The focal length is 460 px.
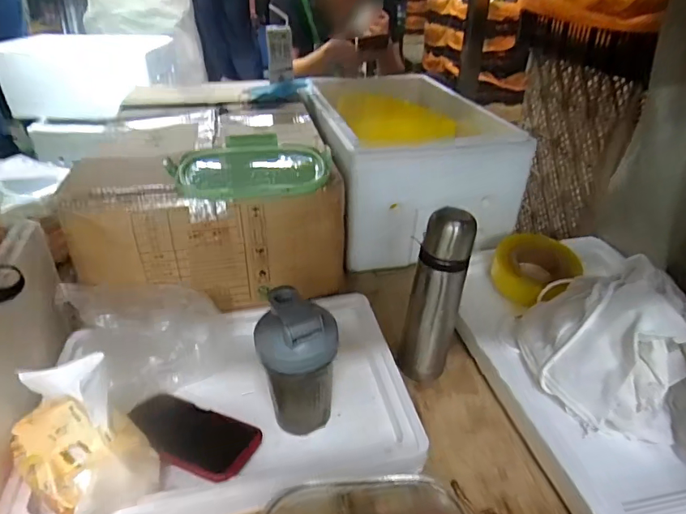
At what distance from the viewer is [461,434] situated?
58.1 cm

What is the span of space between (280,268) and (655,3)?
782mm

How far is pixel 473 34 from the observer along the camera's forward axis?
119.7 cm

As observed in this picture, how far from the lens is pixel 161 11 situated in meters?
2.17

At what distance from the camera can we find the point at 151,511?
1.549ft

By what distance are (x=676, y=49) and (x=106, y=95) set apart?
1763mm

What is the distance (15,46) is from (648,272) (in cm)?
195.9

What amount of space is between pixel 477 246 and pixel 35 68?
166.0 cm

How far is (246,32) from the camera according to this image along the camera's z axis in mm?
2632

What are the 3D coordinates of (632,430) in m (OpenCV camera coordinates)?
(0.332, 0.198, 0.521)

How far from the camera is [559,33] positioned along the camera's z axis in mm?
1110

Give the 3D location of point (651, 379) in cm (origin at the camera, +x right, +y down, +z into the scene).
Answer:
(35.6, 14.2, 52.6)

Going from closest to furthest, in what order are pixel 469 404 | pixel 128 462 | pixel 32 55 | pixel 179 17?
pixel 128 462 < pixel 469 404 < pixel 32 55 < pixel 179 17

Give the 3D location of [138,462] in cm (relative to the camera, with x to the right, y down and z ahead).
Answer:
(-20.5, 20.6, 45.6)

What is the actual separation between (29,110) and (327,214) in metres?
1.60

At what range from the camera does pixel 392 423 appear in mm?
559

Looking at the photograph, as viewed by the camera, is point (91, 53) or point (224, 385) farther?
point (91, 53)

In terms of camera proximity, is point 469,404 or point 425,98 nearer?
point 469,404

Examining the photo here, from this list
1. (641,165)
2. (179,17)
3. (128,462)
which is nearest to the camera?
(128,462)

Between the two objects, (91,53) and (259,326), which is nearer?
(259,326)

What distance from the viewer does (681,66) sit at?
68.2cm

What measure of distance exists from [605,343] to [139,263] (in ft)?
2.00

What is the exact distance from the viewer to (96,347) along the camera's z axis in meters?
0.60
